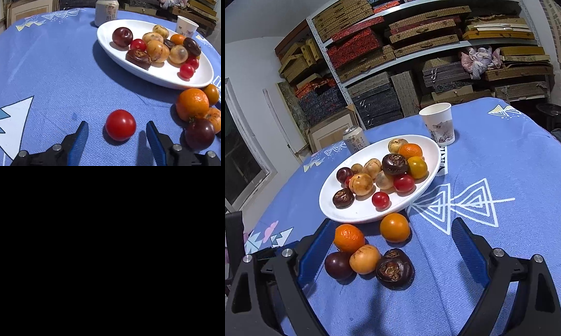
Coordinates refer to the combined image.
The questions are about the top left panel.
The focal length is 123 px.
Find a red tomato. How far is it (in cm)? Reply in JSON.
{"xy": [120, 124], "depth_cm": 10.6}
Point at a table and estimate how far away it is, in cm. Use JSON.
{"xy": [49, 65], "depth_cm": 18.2}
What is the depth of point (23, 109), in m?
0.125
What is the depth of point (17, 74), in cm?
16.0
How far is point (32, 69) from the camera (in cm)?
17.1
